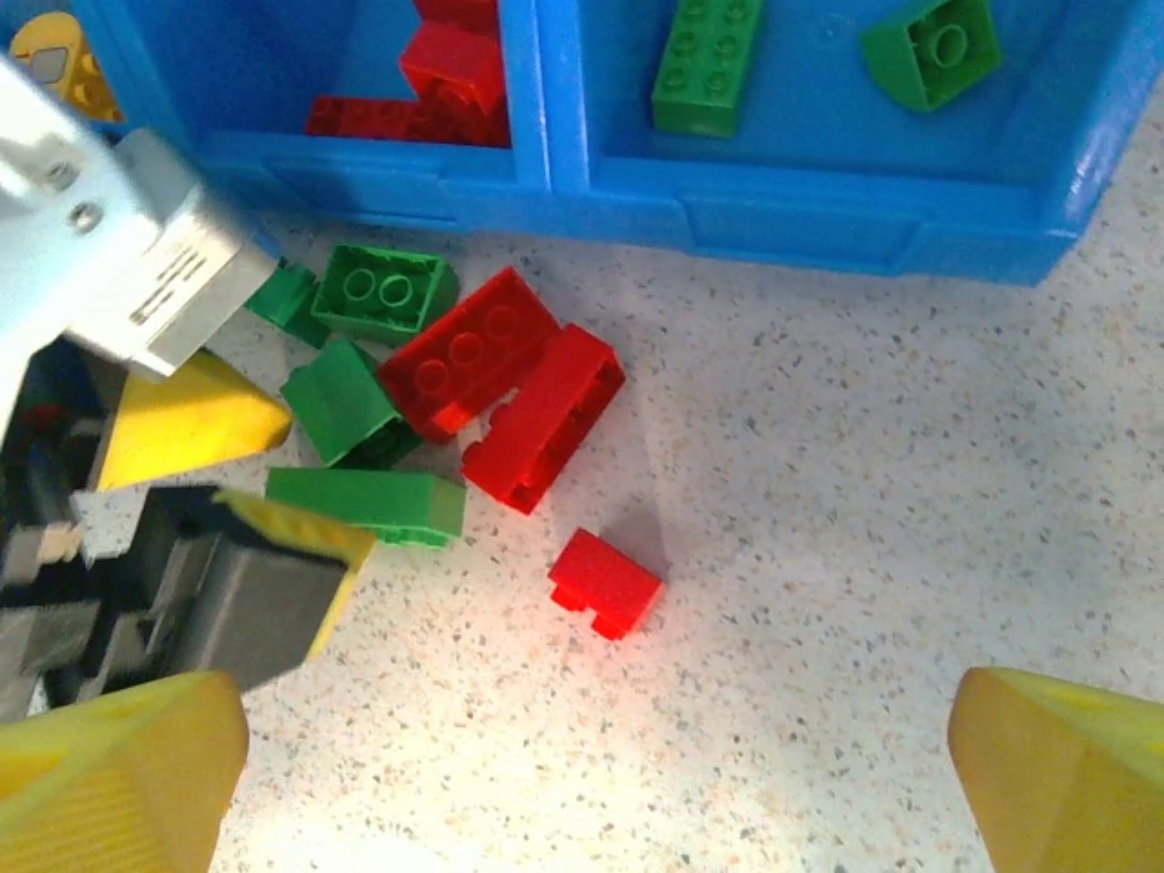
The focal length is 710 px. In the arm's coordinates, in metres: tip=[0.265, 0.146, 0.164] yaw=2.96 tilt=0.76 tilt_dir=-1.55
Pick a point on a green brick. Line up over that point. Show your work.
Green brick: pixel (701, 80)
Going straight down, the gripper lands at: (682, 673)
Offset right in the image: about 0.019 m
Offset up in the image: about 0.211 m
Image right, in the arm's axes = (cos(yaw), sin(yaw)) = (cos(2.96), sin(2.96)) = (-0.984, 0.181)
Image up, in the arm's axes = (-sin(yaw), cos(yaw)) = (-0.181, -0.984)
Move = offset right * image right + offset up * image up = 0.019 * (-0.984, 0.181) + 0.211 * (-0.181, -0.984) = (-0.057, -0.204) m
New position = tip + move = (0.265, 0.146) + (-0.057, -0.204) = (0.208, -0.058) m
Distance to move = sqrt((-0.057)^2 + (-0.204)^2) = 0.212 m
Already lined up (within 0.02 m)? 0.212 >= 0.02, so no
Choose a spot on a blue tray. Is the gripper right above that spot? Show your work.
Blue tray: pixel (839, 180)
Going straight down, the gripper lands at: (682, 673)
Offset right in the image: about 0.057 m
Offset up in the image: about 0.140 m
Image right, in the arm's axes = (cos(yaw), sin(yaw)) = (cos(2.96), sin(2.96)) = (-0.984, 0.181)
Image up, in the arm's axes = (-sin(yaw), cos(yaw)) = (-0.181, -0.984)
Move = offset right * image right + offset up * image up = 0.057 * (-0.984, 0.181) + 0.140 * (-0.181, -0.984) = (-0.081, -0.127) m
New position = tip + move = (0.265, 0.146) + (-0.081, -0.127) = (0.184, 0.019) m
Distance to move = sqrt((-0.081)^2 + (-0.127)^2) = 0.151 m
Lined up (within 0.02 m)? 0.151 >= 0.02, so no
